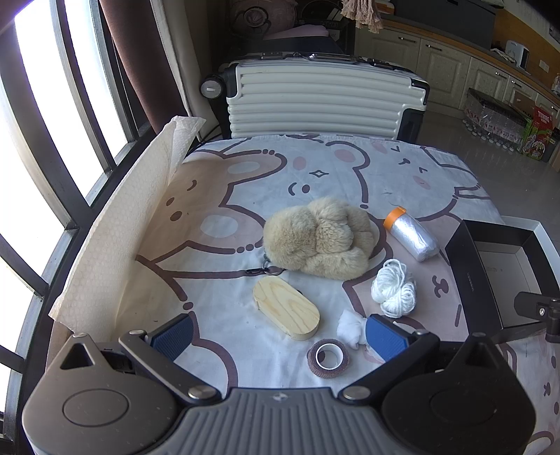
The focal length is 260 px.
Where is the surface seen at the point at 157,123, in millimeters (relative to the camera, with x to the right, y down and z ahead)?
(-281, -305, 499)

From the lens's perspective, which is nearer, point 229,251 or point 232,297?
point 232,297

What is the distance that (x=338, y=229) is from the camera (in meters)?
0.313

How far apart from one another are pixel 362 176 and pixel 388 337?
0.439m

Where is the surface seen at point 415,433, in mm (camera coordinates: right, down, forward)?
(30, 39, 42)

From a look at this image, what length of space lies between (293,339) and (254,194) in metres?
0.270

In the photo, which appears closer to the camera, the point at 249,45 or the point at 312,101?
the point at 312,101

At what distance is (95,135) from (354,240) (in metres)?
0.518

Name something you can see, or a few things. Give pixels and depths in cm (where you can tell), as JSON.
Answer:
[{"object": "tape ring", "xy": [328, 358]}, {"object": "white cotton wad", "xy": [350, 327], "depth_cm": 27.6}, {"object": "wooden oval block", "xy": [286, 309], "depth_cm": 30.1}, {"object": "beige fluffy plush", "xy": [320, 238], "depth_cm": 31.5}, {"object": "empty black box", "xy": [497, 277], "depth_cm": 33.0}, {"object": "paper sheet", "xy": [116, 227], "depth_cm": 28.0}]

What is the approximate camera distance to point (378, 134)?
571mm

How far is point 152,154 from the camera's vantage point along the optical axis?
358 millimetres

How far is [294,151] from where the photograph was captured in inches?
21.21

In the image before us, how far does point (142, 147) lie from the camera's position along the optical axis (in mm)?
538

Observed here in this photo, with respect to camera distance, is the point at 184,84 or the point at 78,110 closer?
the point at 78,110

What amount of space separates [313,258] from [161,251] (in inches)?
9.80

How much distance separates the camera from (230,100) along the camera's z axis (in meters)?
0.513

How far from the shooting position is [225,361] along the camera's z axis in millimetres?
286

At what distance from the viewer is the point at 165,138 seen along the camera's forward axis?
394 mm
